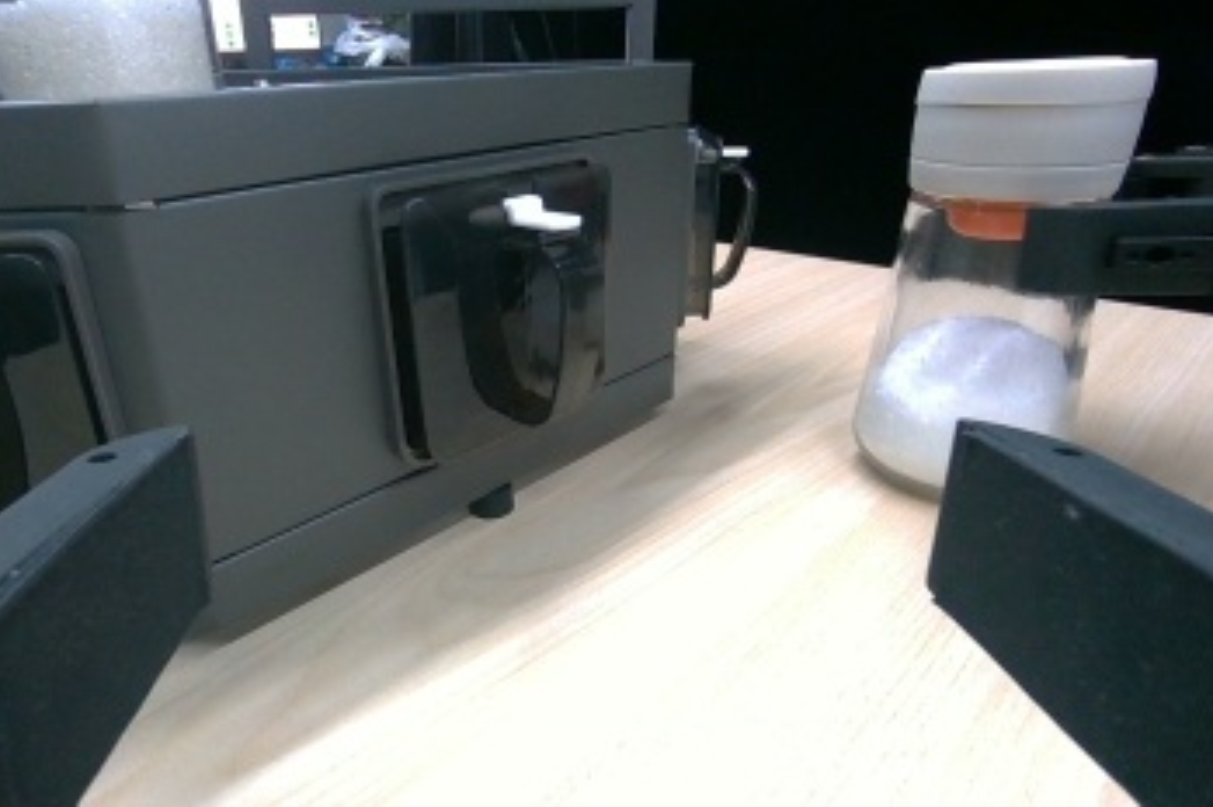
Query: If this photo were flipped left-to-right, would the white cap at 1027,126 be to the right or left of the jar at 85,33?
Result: left
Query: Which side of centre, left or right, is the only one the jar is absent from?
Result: right
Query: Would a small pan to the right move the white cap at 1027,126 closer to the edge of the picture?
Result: no
